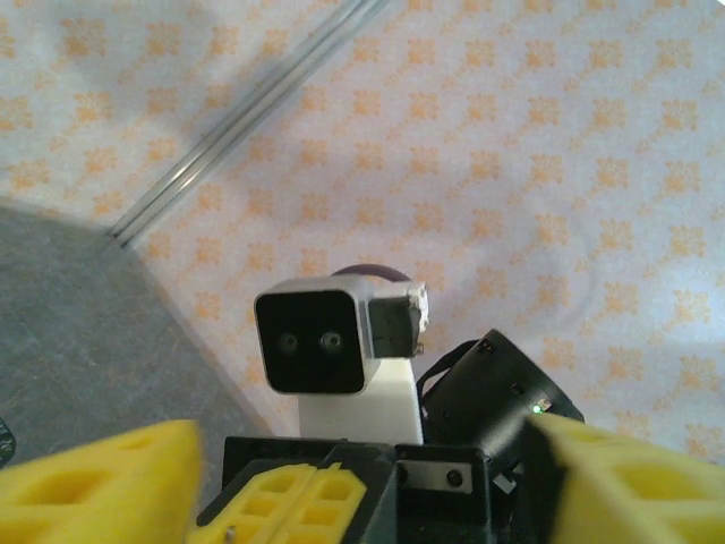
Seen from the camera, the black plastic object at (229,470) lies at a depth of seventeen centimetres.
